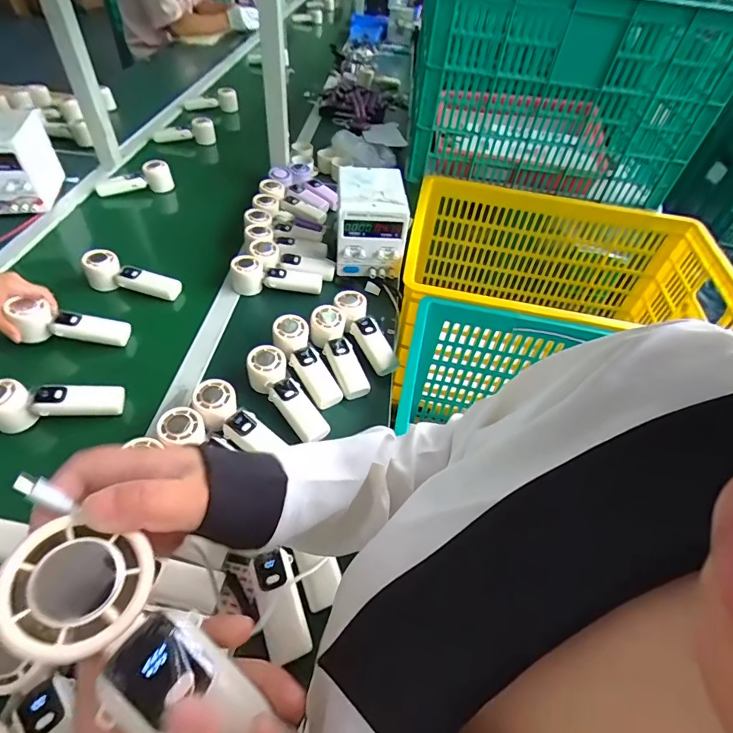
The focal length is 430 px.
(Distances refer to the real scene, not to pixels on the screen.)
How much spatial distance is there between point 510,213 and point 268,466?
1054 millimetres

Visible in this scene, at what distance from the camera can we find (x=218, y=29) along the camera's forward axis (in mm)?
2002

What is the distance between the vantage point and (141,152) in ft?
3.915

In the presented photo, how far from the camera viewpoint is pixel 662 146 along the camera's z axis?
1007 millimetres

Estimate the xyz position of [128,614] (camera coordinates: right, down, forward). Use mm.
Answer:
(-99, 103, 180)

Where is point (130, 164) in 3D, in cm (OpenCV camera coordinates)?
(-63.9, -54.9, 116.9)

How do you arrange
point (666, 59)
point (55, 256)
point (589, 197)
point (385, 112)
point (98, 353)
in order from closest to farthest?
point (98, 353) < point (666, 59) < point (55, 256) < point (589, 197) < point (385, 112)

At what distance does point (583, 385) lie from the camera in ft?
0.663

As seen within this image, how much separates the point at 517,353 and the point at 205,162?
3.409 feet

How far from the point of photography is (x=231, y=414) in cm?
59.4

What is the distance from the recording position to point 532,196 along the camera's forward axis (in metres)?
1.038

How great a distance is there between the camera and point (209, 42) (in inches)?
79.23

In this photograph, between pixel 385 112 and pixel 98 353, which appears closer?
pixel 98 353

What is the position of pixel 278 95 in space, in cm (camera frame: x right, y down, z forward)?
(-19.6, -60.2, 95.7)

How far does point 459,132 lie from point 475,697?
1.104m

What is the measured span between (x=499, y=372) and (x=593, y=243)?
0.525 meters

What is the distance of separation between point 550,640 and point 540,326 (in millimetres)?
664

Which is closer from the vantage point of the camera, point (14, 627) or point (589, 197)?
point (14, 627)

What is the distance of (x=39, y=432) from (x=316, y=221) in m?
0.658

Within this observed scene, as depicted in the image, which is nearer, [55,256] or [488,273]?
[55,256]

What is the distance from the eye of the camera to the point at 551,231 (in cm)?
112.9

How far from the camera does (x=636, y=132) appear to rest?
1001 millimetres

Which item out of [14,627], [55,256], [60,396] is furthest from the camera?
[55,256]
